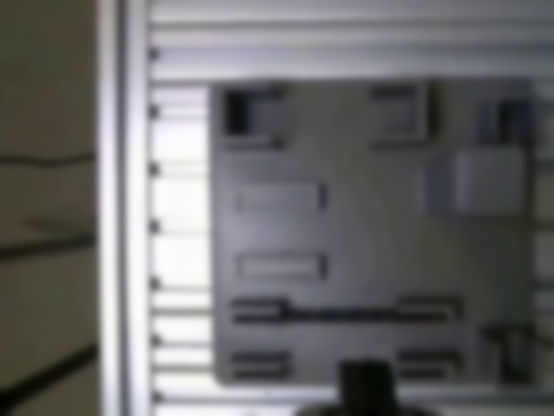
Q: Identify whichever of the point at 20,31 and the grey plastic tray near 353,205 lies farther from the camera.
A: point at 20,31
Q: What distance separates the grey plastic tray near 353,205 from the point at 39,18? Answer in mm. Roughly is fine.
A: 1132
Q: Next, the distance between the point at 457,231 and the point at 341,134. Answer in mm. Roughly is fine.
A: 101
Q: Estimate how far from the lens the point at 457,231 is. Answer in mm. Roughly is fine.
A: 347
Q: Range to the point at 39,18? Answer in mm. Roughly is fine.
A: 1232
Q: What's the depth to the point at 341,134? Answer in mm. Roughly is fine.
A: 355
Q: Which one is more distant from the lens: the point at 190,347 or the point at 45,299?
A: point at 45,299
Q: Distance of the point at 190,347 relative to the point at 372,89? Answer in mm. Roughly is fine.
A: 212
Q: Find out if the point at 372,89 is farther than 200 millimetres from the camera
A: Yes
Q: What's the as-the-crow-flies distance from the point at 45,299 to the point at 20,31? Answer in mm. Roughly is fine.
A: 599
